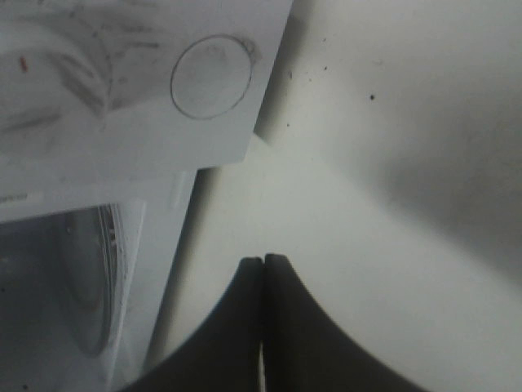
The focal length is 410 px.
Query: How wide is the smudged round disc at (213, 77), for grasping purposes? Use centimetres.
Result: about 3.4 centimetres
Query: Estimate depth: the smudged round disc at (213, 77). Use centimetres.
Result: about 15.8 centimetres
